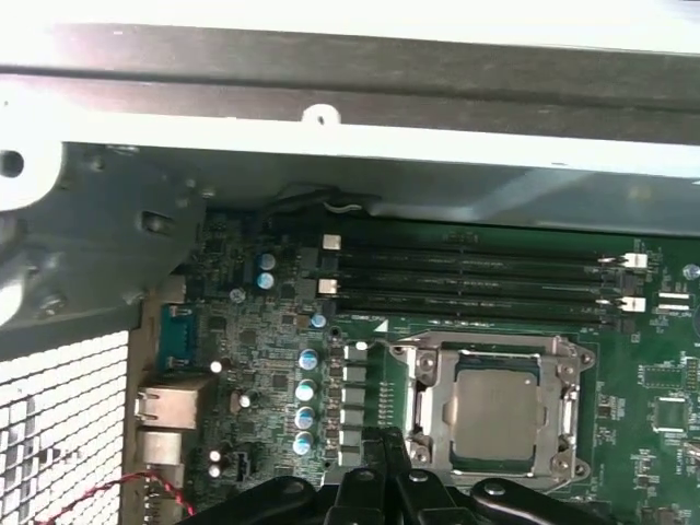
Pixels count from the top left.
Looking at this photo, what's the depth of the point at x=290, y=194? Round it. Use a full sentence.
The point at x=290, y=194 appears at a camera distance of 18 cm.
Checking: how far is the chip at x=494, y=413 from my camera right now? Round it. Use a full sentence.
Seen from the camera, the chip at x=494, y=413 lies at a depth of 21 cm.
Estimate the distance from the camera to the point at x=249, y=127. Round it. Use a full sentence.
The point at x=249, y=127 has a depth from the camera of 7 cm.
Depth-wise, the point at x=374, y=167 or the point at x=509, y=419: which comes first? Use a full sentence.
Of the point at x=374, y=167 and the point at x=509, y=419, nearest the camera position is the point at x=374, y=167.
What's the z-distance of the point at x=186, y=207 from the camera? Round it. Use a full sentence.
The picture puts the point at x=186, y=207 at a depth of 16 cm.
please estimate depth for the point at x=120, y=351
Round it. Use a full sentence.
The point at x=120, y=351 has a depth from the camera of 17 cm.
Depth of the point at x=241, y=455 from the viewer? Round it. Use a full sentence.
From the lens, the point at x=241, y=455 is about 20 cm away.
